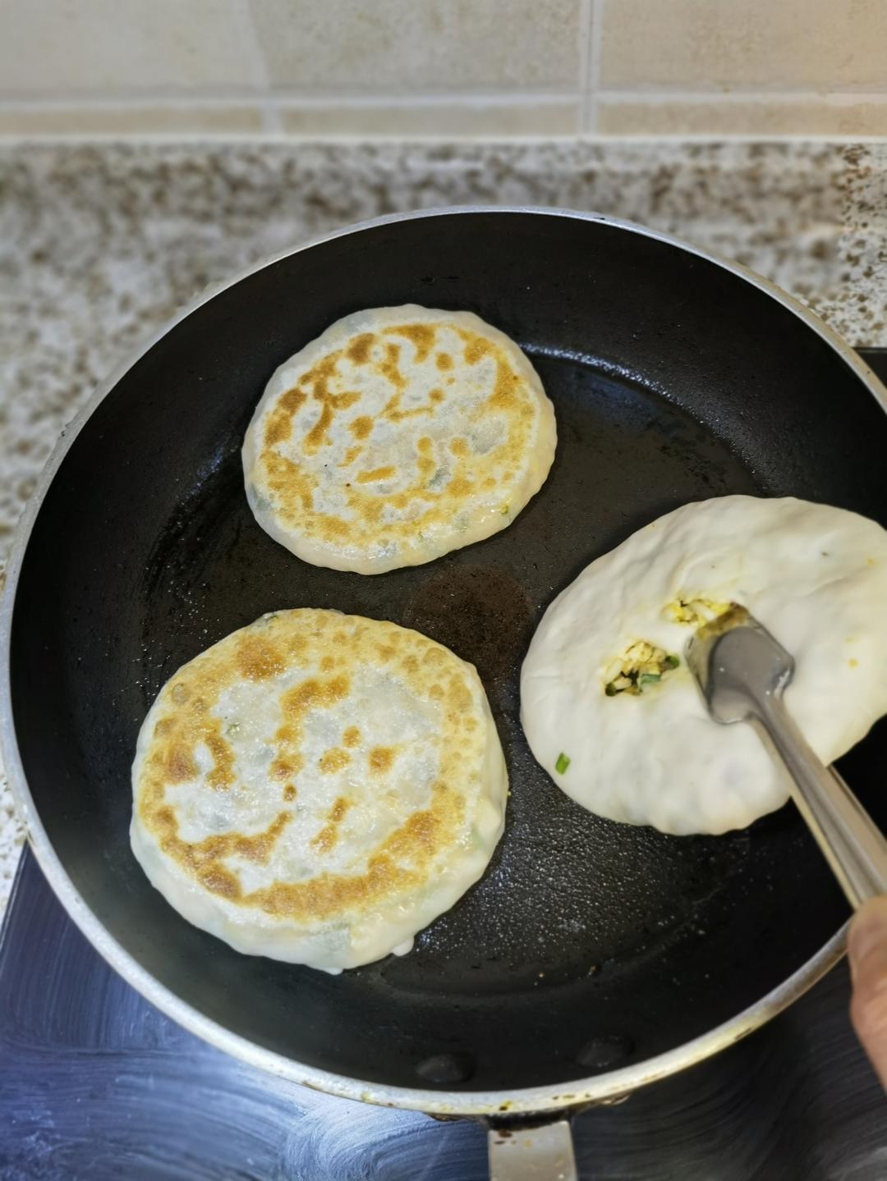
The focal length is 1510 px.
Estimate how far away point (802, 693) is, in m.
0.436
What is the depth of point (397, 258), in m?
0.555
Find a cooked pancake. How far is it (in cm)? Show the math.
Location: (318, 787)
Edge pixels: (130, 836), (495, 740)
Apparent span = sqrt((495 - 130)**2 + (836 - 740)**2) = 377 px
True span ~ 12.0 cm
Distance from the camera = focal length * true span / apparent span = 1510 * 12.0 / 377 = 48.1 cm
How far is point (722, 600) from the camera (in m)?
0.463
